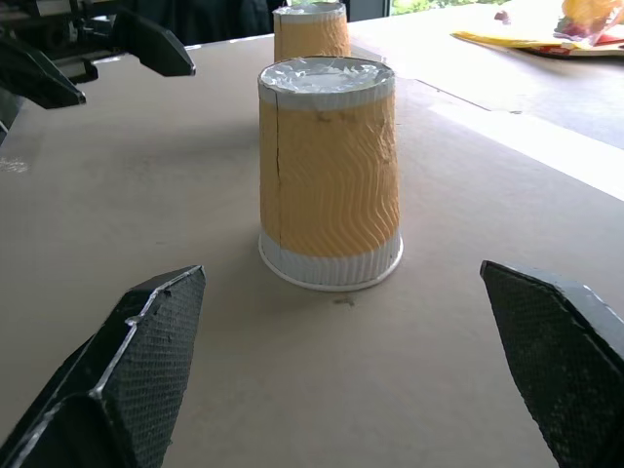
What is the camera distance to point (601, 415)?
0.062 meters

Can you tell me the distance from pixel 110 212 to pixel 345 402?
19.3 centimetres

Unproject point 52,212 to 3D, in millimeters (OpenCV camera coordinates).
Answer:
(-165, -16, 253)

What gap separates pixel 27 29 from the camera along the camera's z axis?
0.232 meters

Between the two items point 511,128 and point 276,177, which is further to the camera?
point 511,128

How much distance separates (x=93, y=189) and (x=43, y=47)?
0.303ft

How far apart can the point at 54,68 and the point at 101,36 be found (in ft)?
0.115

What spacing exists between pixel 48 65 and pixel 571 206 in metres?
0.315

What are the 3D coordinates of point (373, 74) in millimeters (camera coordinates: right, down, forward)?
(28, -66, 160)

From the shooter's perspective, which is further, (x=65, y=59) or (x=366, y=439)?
(x=65, y=59)

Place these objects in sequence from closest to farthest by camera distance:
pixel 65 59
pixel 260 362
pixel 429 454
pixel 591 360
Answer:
1. pixel 591 360
2. pixel 429 454
3. pixel 260 362
4. pixel 65 59

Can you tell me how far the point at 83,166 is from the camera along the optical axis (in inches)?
11.85

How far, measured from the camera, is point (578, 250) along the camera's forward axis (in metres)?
0.188

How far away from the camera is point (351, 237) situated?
172 millimetres

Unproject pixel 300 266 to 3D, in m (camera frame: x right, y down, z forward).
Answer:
(-0.002, 0.015, 0.185)

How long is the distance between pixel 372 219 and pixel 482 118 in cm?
21.7

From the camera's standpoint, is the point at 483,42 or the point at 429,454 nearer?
the point at 429,454

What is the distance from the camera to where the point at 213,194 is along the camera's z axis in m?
0.257

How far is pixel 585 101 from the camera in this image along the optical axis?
0.336 meters

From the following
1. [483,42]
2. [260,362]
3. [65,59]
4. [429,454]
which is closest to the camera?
[429,454]

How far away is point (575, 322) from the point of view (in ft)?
0.221

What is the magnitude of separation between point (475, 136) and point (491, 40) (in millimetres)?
316

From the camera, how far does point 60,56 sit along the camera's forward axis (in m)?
0.252
